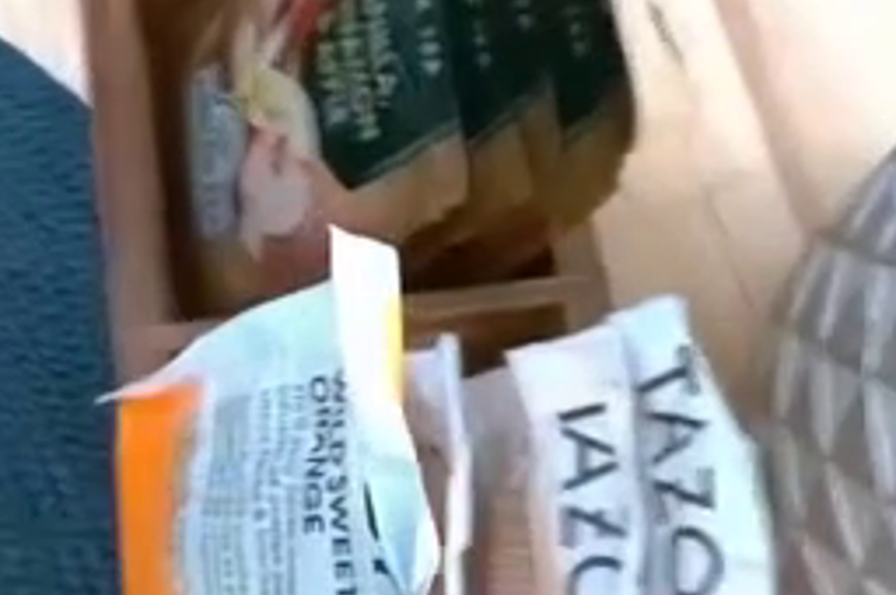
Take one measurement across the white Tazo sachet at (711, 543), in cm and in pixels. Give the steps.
Real size ≈ 1.5 cm
Opposite edges: (647, 549), (766, 539)
Size in pixels = √((766 − 647)² + (549 − 539)²) = 119 px
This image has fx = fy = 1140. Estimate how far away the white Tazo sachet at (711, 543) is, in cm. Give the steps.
Depth = focal length × real size / size in pixels = 1140 × 1.5 / 119 = 14.4 cm
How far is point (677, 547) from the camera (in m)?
0.146
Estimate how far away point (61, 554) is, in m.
0.220
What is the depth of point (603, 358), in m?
0.154
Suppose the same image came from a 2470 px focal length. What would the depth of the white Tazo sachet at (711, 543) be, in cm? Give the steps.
Depth = focal length × real size / size in pixels = 2470 × 1.5 / 119 = 31.1 cm
